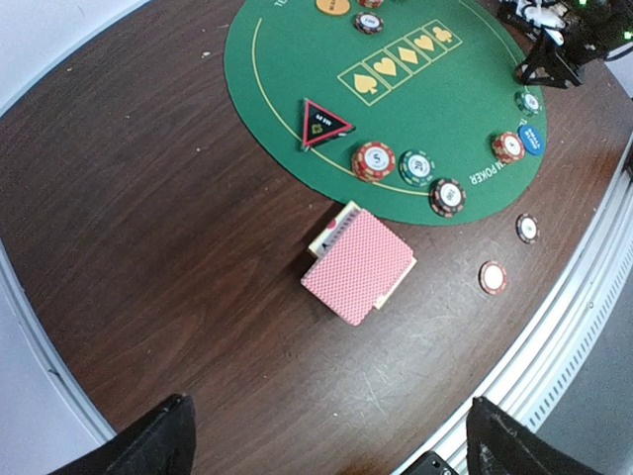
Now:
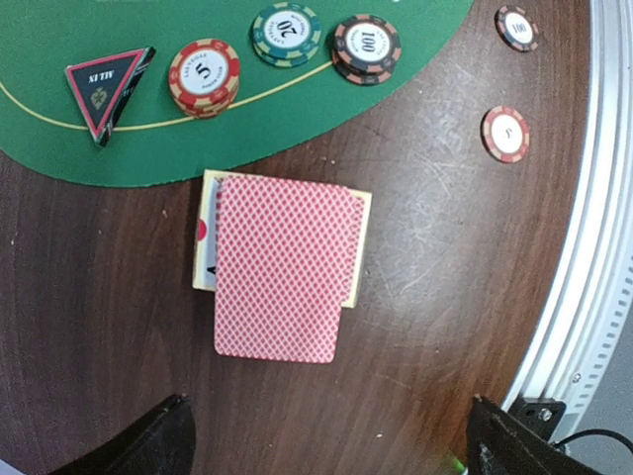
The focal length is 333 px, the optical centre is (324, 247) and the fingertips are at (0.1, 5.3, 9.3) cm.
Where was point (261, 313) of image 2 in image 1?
[337, 278]
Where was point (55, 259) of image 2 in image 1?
[224, 180]
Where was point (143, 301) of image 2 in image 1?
[263, 239]
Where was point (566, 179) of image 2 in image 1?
[517, 321]
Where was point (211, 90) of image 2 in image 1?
[375, 169]
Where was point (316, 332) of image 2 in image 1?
[358, 304]
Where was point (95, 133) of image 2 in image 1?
[304, 143]
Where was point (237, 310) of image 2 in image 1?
[327, 269]
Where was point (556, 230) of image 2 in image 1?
[498, 347]
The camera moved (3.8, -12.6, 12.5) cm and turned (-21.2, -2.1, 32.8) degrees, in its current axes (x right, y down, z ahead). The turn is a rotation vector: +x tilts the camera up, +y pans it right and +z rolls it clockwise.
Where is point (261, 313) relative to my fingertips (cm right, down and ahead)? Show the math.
In image 1: (337, 278)
Lens distortion: small
With the camera's turn undone = (337, 278) rotated by (21.2, 2.1, -32.8) degrees = (329, 143)
Parallax in y = 143 - 313 = -170 px
Pixels from centre = 143 - 247 = -104 px
Depth = (focal length × move down - pixels from centre × move ahead) / parallax = (333 × (-12.6) - (-104) × 12.5) / (-170) = (-4195.8 - (-1300)) / (-170) = -2895.8 / (-170) = 17.0 cm
Right of the camera = (x - centre x) × depth / focal length = (261 - 324) × 17.0 / 333 = -3.2 cm
Down from the camera = (y - centre y) × depth / focal length = (313 - 247) × 17.0 / 333 = 3.4 cm
From the fingertips = (right, down, depth) - fingertips = (-3.2, 3.4, 17.0) - (0.1, 5.3, 9.3) = (-3.3, -1.9, 7.7) cm
Would closing now pinch that exact spot? no
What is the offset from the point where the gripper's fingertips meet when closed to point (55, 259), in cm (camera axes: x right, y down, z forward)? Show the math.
In image 1: (224, 180)
Lens distortion: large, but it has little effect on this depth
With the camera's turn undone = (224, 180) rotated by (21.2, 2.1, -32.8) degrees = (167, 118)
Parallax in y = 118 - 259 = -141 px
Pixels from centre = 118 - 247 = -129 px
Depth = (focal length × move down - pixels from centre × move ahead) / parallax = (333 × (-12.6) - (-129) × 12.5) / (-141) = (-4195.8 - (-1612.5)) / (-141) = -2583.3 / (-141) = 18.3 cm
Right of the camera ≈ -19.1 cm
Down from the camera ≈ 0.9 cm
From the fingertips = (right, down, depth) - fingertips = (-19.1, 0.9, 18.3) - (0.1, 5.3, 9.3) = (-19.2, -4.4, 9.0) cm
Would closing now pinch that exact spot? no
